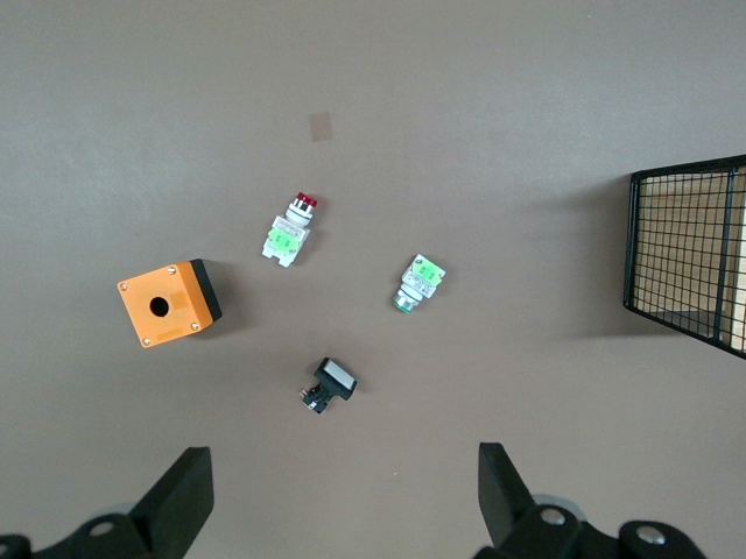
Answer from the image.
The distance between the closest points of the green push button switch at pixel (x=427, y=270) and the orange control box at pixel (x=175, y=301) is 0.229 metres.
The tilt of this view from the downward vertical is 10 deg.
